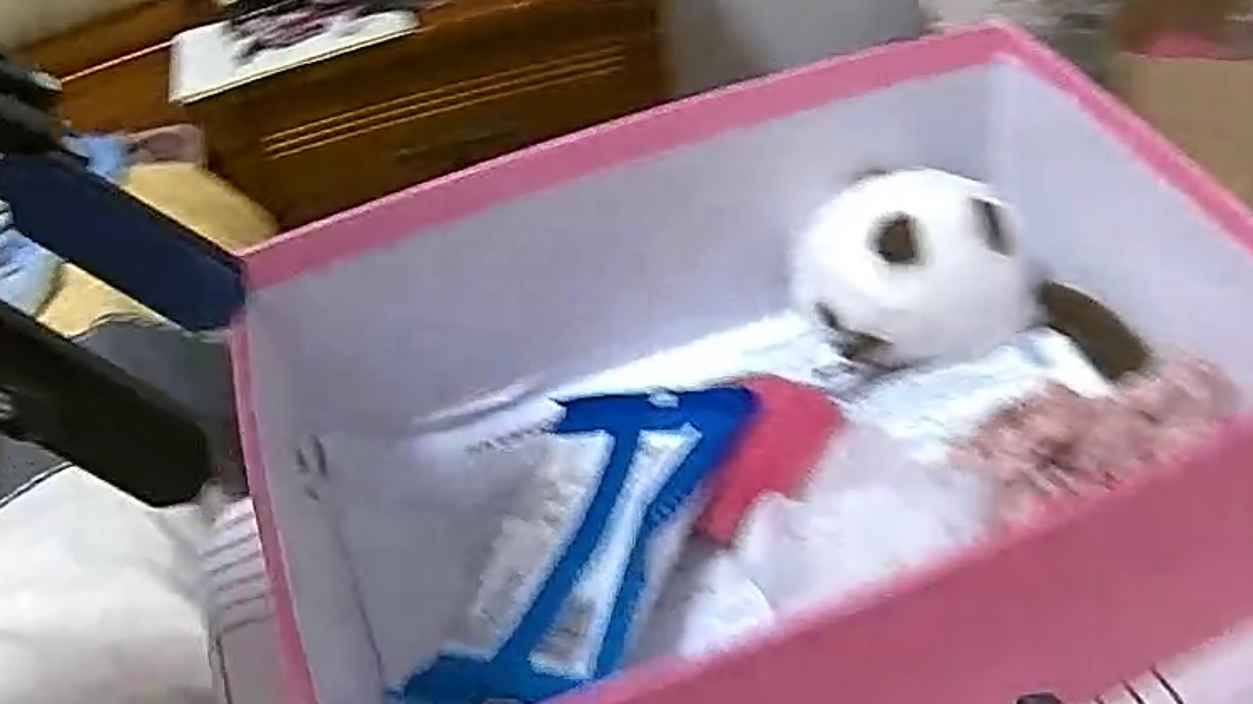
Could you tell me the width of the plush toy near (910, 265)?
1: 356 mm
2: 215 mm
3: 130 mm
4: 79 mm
4
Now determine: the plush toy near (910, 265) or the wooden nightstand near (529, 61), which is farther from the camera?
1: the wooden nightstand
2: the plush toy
1
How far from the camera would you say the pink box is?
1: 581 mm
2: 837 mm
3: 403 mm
3
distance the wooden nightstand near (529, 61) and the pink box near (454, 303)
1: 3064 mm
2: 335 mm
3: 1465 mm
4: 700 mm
4
